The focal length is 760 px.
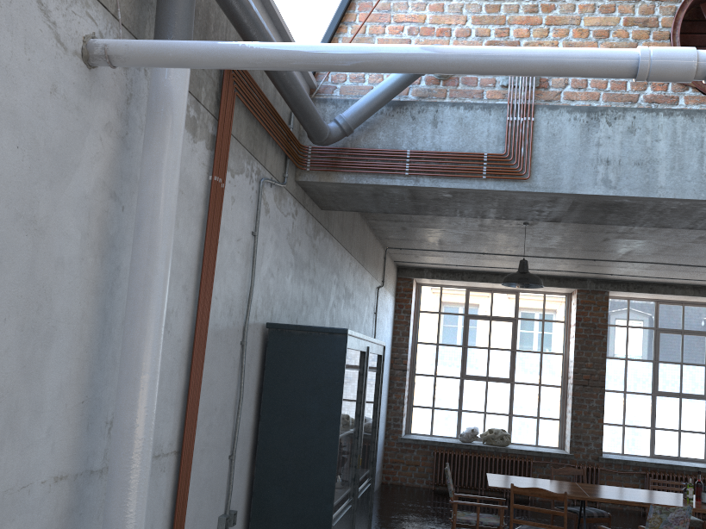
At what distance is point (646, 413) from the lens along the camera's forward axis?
45.5 ft

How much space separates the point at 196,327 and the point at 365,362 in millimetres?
2519

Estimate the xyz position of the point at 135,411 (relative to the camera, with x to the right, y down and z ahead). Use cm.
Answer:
(-78, 53, 276)

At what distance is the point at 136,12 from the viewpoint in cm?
310

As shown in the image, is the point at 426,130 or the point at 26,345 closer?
the point at 26,345

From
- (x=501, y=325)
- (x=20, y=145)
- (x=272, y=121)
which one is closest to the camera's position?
(x=20, y=145)

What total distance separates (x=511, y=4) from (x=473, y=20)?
1.03 ft

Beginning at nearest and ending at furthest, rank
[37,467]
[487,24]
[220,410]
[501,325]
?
[37,467]
[220,410]
[487,24]
[501,325]

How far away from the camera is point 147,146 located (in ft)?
9.49

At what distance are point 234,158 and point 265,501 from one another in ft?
7.46

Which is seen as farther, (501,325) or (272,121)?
(501,325)

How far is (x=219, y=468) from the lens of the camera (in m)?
4.52

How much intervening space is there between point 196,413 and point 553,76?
250 centimetres

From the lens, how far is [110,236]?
3.00 metres

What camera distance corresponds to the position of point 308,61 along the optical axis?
2.60m

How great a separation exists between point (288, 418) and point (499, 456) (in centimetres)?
911

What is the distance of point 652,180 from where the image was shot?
549 centimetres

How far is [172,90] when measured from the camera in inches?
115

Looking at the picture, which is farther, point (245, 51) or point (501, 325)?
point (501, 325)

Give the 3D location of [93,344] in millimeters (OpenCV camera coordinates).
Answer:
(-991, 304, 2922)

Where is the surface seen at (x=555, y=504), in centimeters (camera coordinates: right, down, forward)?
(341, 405, 1288)

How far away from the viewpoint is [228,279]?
176 inches

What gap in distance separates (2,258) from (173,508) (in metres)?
1.97
